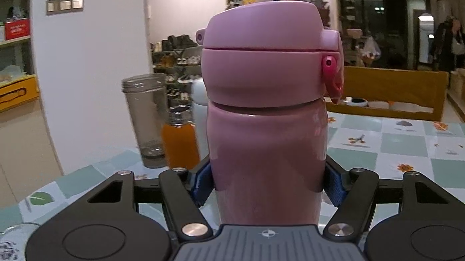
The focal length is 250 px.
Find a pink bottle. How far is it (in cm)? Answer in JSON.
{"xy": [270, 61], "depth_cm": 8.0}
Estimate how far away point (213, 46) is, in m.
0.09
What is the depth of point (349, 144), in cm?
51.2
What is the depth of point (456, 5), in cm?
417.4
